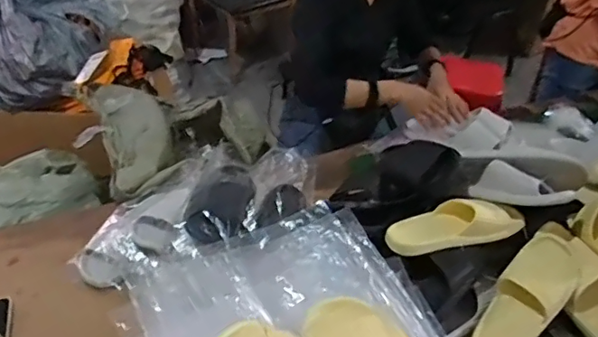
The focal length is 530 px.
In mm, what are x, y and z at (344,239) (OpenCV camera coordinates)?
(62, 99, 718)

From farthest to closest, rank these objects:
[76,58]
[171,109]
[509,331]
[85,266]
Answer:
[76,58], [171,109], [85,266], [509,331]

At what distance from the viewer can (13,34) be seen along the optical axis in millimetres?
2118

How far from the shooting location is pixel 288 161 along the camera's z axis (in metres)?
1.179

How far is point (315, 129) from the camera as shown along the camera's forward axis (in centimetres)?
157.1

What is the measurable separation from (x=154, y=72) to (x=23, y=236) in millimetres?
1633

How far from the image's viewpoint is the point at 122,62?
98.86 inches

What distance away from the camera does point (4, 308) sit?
3.216 feet

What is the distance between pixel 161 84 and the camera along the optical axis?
264.3 centimetres

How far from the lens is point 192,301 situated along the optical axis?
0.641 meters

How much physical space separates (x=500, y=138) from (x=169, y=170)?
2.944 ft

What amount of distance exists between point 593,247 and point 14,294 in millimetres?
1098

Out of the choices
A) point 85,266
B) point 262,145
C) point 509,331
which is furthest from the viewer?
point 262,145

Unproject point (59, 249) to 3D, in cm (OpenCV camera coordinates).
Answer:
(-49.2, 16.9, 108.7)

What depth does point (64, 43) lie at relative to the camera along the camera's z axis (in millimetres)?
2225

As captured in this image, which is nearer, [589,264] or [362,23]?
[589,264]

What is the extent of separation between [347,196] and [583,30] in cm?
141.7

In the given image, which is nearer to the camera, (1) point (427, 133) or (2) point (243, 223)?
(2) point (243, 223)

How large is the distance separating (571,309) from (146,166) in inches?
37.14

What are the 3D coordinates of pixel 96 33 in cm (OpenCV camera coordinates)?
(-90.5, -59.1, 245.5)

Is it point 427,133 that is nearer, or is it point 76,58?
point 427,133

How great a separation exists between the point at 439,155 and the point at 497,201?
0.457 ft

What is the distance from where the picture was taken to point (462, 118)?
1620mm
